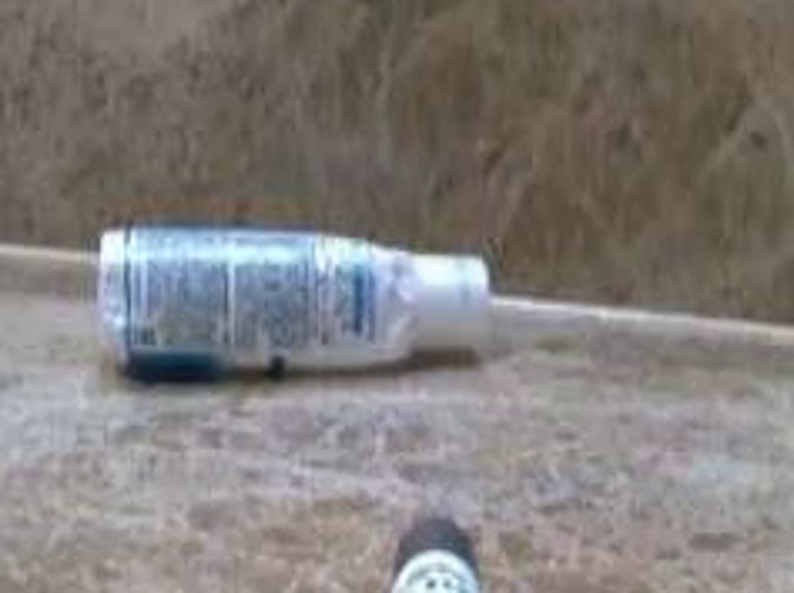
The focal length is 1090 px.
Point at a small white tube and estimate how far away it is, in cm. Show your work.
Position in the image: (199, 306)
Endpoints: (102, 303), (490, 303)
Size in the image = 490 - 102 = 388 px
Real size ~ 14.1 cm
Distance from the camera = focal length * real size / size in the image = 1090 * 14.1 / 388 = 39.6 cm
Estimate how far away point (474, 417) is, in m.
0.379
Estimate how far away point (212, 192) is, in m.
0.481
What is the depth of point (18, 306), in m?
0.444
